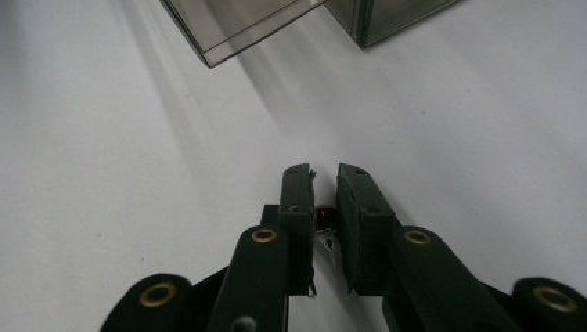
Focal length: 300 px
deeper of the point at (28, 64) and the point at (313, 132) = The point at (28, 64).
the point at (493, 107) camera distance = 12.1 cm.
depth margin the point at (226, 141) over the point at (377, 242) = 5.9 cm.
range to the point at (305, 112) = 13.0 cm.
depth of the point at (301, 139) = 12.5 cm.
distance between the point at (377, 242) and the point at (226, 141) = 8.1 cm.
